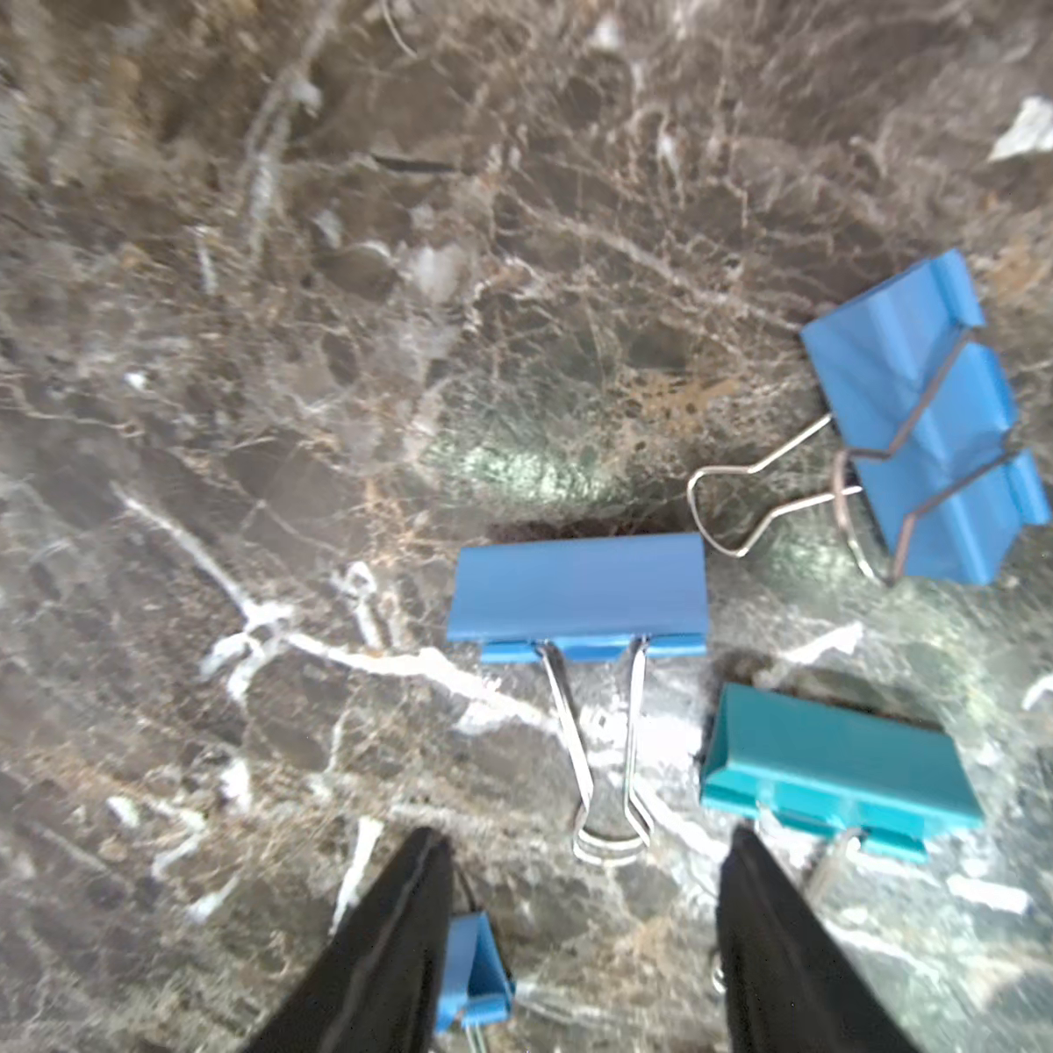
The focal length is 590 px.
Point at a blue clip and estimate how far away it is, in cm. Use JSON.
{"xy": [920, 414], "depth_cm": 9.8}
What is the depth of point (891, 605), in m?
0.125
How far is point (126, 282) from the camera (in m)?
0.132
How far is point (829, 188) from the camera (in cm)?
10.9
